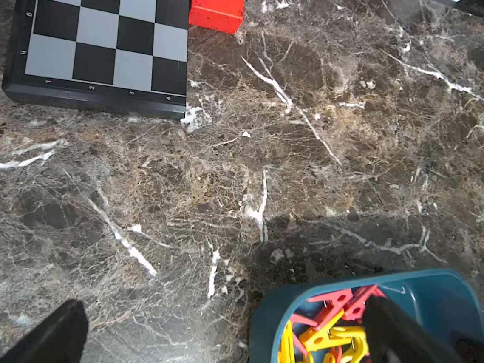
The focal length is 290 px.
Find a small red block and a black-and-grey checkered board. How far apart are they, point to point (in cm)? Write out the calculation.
Small red block: pixel (218, 7), depth: about 29.7 cm
Black-and-grey checkered board: pixel (108, 35), depth: about 25.0 cm
Gap across the image: about 10.6 cm
Depth gap = 29.7 - 25.0 = 4.7 cm
Total distance = sqrt(gap across the image^2 + depth gap^2) = sqrt(10.6^2 + 4.7^2) = 11.6 cm
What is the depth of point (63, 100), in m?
0.237
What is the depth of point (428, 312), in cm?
32.5
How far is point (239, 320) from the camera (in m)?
0.268
